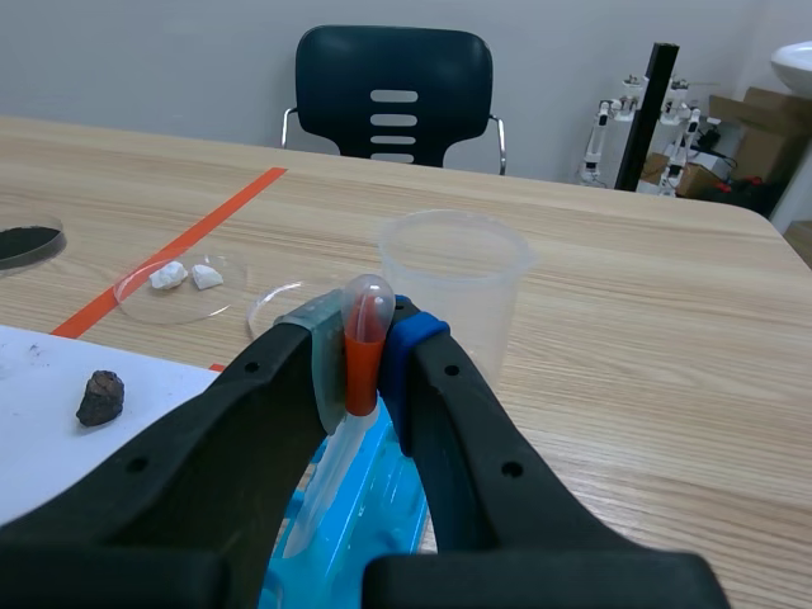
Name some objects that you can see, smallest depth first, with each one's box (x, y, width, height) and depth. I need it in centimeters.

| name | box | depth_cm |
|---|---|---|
| dark brown rock | [76, 370, 48, 56] | 25.6 |
| clear plastic cup | [379, 211, 158, 177] | 26.0 |
| white rock | [150, 261, 38, 28] | 35.8 |
| clear petri dish | [114, 250, 133, 75] | 35.8 |
| clear petri dish | [246, 274, 107, 66] | 36.2 |
| white rock | [192, 265, 31, 26] | 36.5 |
| clear petri dish | [0, 204, 66, 73] | 40.9 |
| black chair | [282, 25, 224, 150] | 114.9 |
| cardboard box | [641, 154, 80, 44] | 191.3 |
| cardboard box | [709, 88, 103, 96] | 193.6 |

